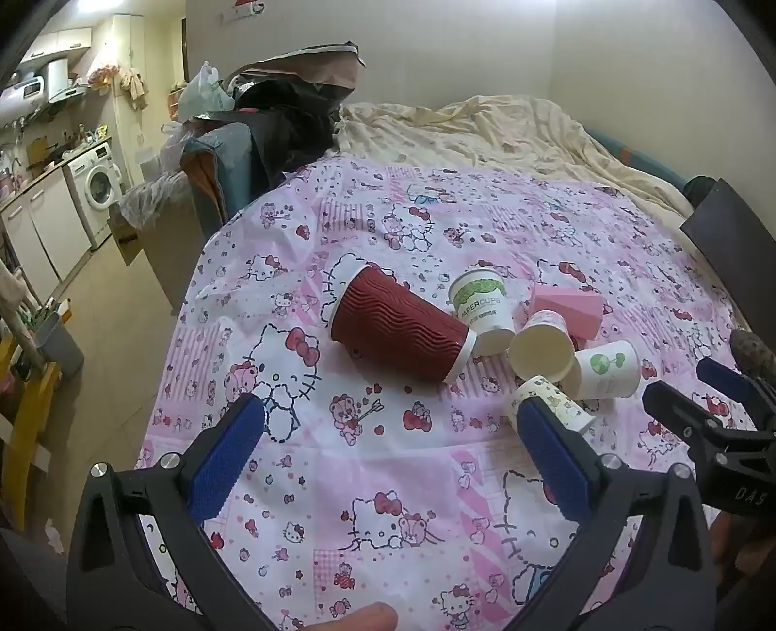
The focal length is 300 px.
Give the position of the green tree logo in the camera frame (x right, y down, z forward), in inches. 8.7, 2.3, 9.8
